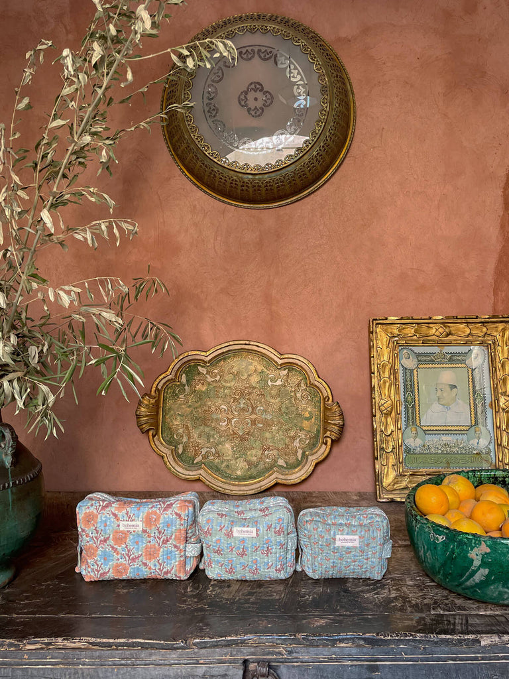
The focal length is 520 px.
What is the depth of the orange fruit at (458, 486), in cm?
116.1
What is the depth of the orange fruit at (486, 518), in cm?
102.1
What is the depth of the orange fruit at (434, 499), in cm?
108.1
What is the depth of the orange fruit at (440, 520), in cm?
103.1
